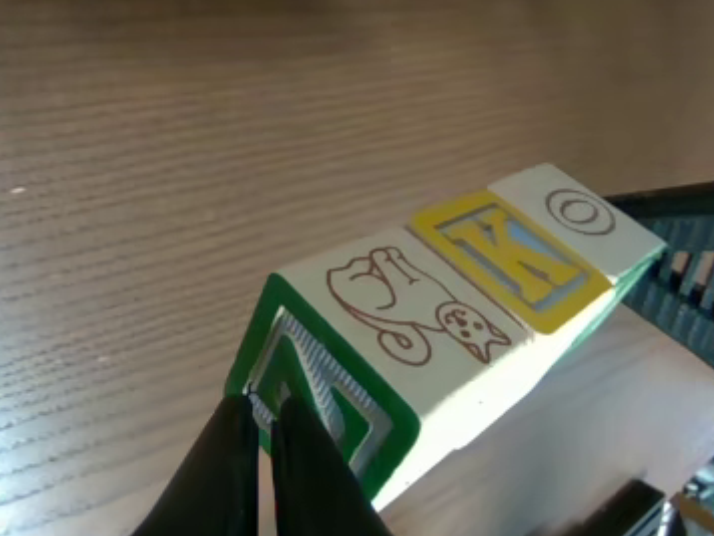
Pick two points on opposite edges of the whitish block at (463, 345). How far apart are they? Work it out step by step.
Actual span: about 3.4 cm
Endpoints: (373, 238), (512, 404)
Span in pixels = sqrt((512 - 373)^2 + (404 - 238)^2) = 217 px
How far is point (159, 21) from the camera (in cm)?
18.0
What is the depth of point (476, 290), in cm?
10.1
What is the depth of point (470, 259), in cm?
10.8
